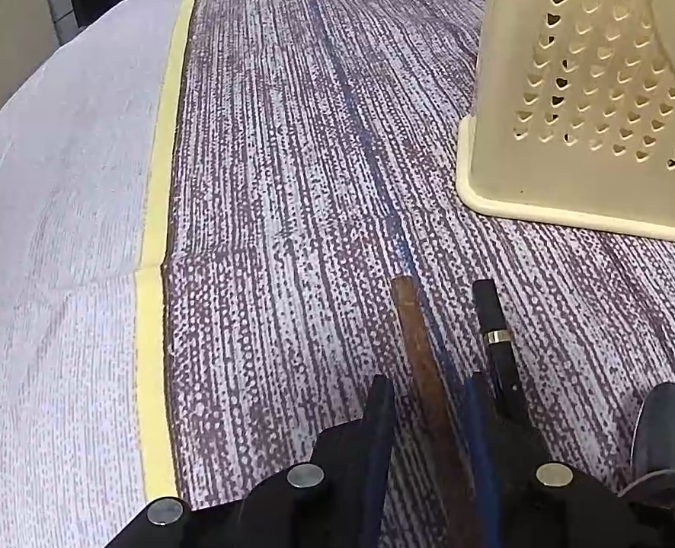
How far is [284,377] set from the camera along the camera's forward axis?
135mm

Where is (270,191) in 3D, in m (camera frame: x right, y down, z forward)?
(-0.027, -0.032, 0.180)

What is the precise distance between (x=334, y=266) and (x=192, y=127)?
110 mm

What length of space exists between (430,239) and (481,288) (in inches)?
1.07

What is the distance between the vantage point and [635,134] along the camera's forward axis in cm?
12.2

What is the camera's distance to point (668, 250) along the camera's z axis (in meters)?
0.150

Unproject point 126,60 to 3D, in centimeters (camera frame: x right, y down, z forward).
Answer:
(-14.1, -13.3, 25.7)

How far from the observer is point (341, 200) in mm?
173

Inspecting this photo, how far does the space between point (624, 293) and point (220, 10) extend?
0.992 feet

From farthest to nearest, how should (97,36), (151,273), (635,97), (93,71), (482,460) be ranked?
(97,36) > (93,71) > (151,273) > (635,97) > (482,460)

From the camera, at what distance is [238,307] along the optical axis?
0.493ft

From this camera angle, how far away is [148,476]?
119 millimetres

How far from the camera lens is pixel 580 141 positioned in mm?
131

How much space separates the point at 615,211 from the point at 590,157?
1.20 inches

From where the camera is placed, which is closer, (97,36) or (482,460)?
(482,460)

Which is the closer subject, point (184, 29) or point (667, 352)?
point (667, 352)

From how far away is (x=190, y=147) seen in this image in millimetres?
199

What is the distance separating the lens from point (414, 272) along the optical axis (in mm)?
153

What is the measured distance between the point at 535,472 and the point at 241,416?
8.4 centimetres

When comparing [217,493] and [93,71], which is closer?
[217,493]

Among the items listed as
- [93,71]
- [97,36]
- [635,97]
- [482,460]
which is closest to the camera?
[482,460]

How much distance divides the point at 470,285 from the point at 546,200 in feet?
0.148

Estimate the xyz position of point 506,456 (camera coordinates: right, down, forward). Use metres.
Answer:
(0.031, 0.036, 0.081)
